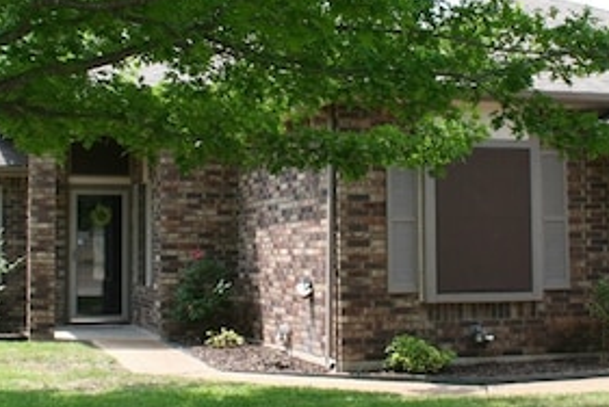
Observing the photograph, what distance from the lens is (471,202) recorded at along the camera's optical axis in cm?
1256

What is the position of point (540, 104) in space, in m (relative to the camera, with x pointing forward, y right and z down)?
(7.49, 1.59, -0.66)

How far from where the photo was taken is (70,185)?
18372 millimetres

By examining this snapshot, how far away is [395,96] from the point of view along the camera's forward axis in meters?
7.20

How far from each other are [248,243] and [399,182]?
3782 mm

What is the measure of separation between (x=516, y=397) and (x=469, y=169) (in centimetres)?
293

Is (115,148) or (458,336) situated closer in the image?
(458,336)

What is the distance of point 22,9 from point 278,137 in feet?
6.60

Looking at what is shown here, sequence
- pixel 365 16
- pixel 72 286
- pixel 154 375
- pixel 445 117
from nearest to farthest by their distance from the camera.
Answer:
pixel 365 16
pixel 445 117
pixel 154 375
pixel 72 286

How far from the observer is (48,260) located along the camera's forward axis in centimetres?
1604

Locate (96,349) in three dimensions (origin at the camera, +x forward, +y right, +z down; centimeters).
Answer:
(1483, -275, 193)

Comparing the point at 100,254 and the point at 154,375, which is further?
the point at 100,254

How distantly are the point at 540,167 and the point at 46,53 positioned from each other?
23.0 ft

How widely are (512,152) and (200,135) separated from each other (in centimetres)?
581

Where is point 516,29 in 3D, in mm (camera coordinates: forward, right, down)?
(7522, 1439, -1183)

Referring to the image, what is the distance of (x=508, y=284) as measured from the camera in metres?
12.8

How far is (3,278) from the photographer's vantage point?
1805 centimetres

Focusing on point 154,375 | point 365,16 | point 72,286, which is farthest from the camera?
point 72,286

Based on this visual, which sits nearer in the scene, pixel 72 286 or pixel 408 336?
pixel 408 336

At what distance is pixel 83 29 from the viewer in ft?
24.3

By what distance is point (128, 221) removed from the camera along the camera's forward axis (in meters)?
18.8

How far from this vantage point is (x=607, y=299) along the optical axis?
12.8m

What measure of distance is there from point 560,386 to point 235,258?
5915 millimetres
